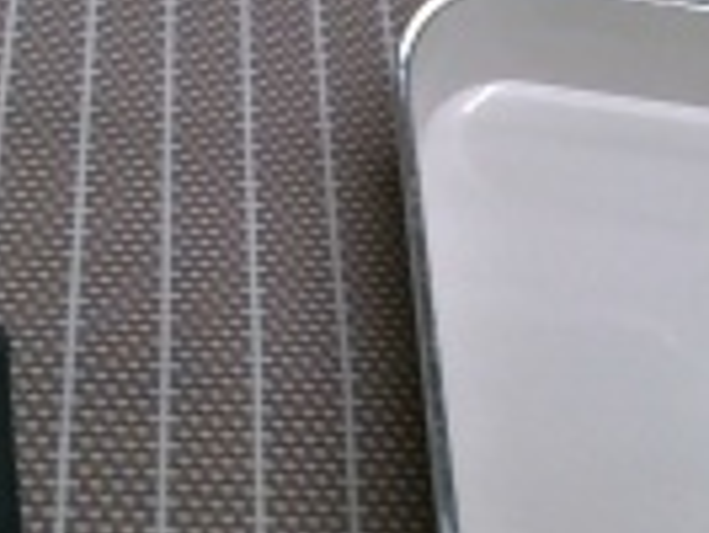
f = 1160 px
Operator: What's the range from the camera to the surface at (535, 45)? Tell me briefly.
Robot: That's 204 millimetres.
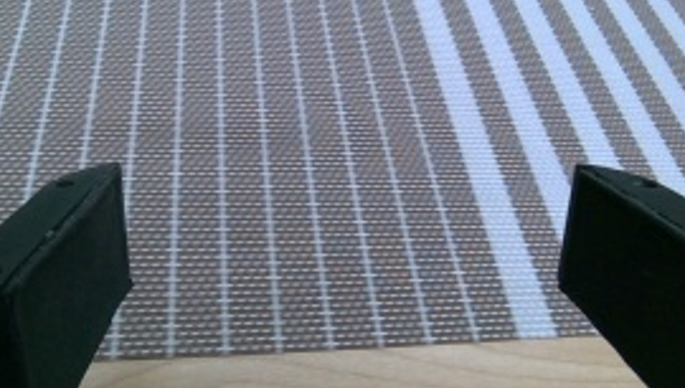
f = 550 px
Operator: What's the range from the camera to the surface at (275, 158)? Tell me briefly.
Robot: That's 162 millimetres.
